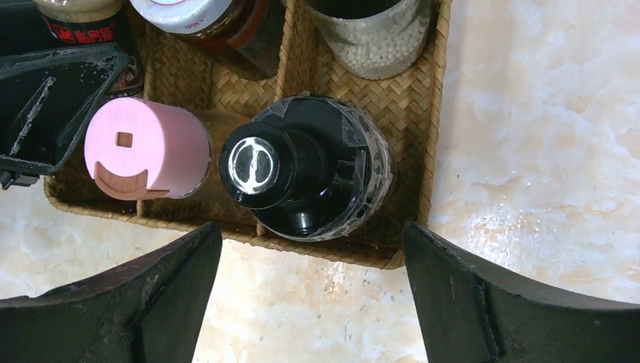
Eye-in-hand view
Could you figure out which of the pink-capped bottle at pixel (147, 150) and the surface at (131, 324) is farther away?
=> The pink-capped bottle at pixel (147, 150)
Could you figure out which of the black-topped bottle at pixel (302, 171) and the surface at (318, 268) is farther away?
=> The surface at (318, 268)
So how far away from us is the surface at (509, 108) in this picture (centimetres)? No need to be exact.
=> Approx. 20 cm
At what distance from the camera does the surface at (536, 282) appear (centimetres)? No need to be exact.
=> Approx. 8 cm
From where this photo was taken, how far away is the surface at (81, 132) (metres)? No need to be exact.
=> Approx. 0.19 m
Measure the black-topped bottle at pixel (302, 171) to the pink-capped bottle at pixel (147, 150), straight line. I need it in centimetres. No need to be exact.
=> Approx. 9 cm
